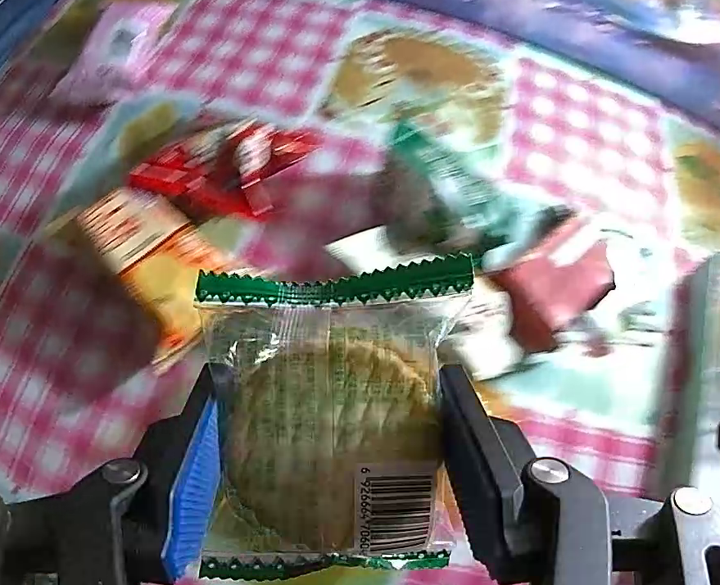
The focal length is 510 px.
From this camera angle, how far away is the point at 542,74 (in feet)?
1.064

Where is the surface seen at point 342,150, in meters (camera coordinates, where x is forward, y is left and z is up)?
(0.282, 0.010, 0.082)

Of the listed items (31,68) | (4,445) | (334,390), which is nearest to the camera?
(334,390)

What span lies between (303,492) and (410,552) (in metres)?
0.029

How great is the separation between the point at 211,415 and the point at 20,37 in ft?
1.328

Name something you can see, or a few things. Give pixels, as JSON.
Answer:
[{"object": "clear-wrapped biscuit", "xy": [326, 406]}]

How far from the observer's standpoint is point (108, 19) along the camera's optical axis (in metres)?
0.268

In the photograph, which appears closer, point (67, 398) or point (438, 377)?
point (438, 377)

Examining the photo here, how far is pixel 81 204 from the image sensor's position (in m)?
0.256

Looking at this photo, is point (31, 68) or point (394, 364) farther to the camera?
point (31, 68)

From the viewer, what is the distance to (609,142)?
30.5cm

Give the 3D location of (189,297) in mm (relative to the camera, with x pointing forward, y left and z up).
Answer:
(209, 73, -3)

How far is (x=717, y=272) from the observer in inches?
9.48

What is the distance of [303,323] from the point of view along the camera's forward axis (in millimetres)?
111

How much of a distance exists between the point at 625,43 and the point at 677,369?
9.41 inches

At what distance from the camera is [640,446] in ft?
0.756

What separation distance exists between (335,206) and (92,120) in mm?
173

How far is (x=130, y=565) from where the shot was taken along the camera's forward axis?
6.1 centimetres
